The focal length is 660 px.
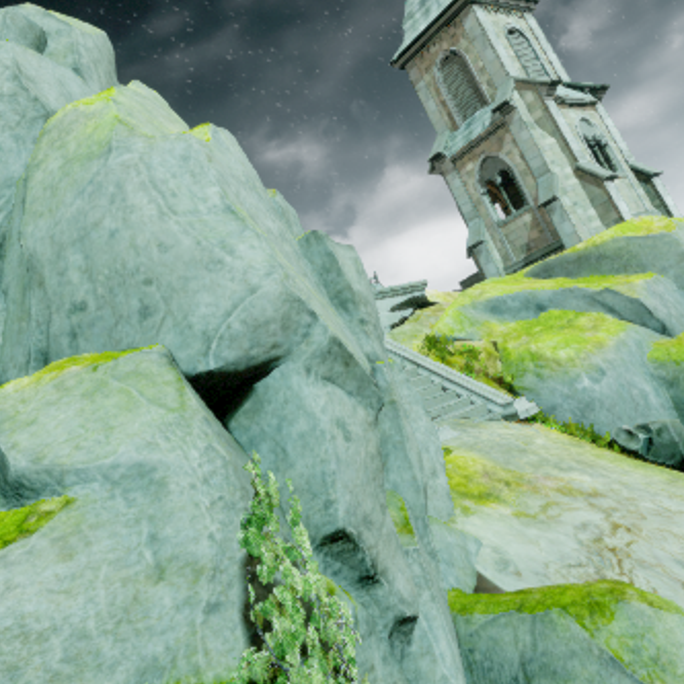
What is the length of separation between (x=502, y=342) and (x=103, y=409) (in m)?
15.3

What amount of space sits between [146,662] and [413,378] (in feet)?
40.2

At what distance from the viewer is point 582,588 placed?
8.26 metres

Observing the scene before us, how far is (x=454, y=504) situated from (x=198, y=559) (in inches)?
257

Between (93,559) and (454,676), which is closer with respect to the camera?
(93,559)

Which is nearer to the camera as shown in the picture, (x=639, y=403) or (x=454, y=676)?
(x=454, y=676)

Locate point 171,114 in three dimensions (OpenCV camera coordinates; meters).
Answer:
(-2.50, -3.35, 8.99)

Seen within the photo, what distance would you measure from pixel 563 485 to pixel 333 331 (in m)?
6.48

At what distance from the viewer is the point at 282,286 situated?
640 centimetres

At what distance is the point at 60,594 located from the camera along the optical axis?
4.20 metres

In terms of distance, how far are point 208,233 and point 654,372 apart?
14446mm

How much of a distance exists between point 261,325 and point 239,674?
2.93 metres

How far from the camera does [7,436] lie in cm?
487

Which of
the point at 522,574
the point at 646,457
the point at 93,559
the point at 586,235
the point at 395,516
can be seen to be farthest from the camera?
the point at 586,235

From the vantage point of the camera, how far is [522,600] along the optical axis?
27.0ft

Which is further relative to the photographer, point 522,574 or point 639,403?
point 639,403

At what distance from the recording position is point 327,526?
651 centimetres

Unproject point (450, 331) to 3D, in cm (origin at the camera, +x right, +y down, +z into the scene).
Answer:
(308, -48, 2025)

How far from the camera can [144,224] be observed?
632 cm

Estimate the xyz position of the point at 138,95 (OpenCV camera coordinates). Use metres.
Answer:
(-2.81, -3.41, 8.37)

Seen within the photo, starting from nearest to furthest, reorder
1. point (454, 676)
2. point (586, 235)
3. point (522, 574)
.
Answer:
point (454, 676)
point (522, 574)
point (586, 235)

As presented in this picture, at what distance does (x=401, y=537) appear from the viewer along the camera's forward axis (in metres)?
7.65

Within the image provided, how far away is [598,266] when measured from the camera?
2212 centimetres
